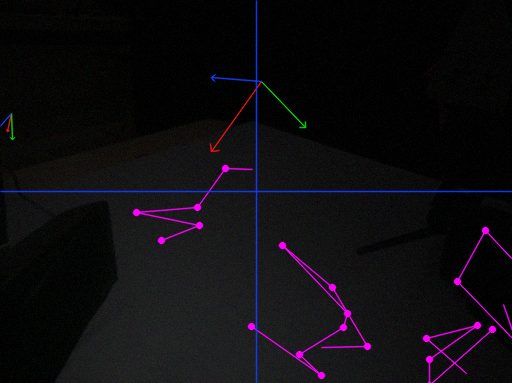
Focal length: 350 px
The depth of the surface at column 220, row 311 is 0.26 m.
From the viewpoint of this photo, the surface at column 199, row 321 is 0.25 m away.
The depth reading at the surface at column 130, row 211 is 0.36 m.
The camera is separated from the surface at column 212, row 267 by 0.31 m.
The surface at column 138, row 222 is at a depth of 0.35 m.
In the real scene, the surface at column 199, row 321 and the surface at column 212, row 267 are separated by 0.06 m, point to point.
